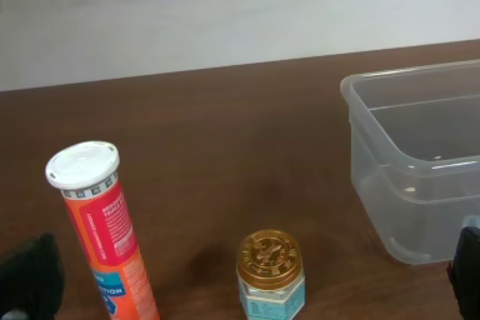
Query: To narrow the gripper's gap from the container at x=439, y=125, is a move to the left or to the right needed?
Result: Right.
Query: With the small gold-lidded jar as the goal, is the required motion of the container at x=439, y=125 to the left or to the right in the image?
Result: Left.
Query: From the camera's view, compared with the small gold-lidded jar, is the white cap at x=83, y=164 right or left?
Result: Left.
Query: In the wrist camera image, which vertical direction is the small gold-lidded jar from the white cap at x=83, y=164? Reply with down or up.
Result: Down.
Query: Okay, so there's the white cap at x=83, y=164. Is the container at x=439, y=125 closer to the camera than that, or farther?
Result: Farther.
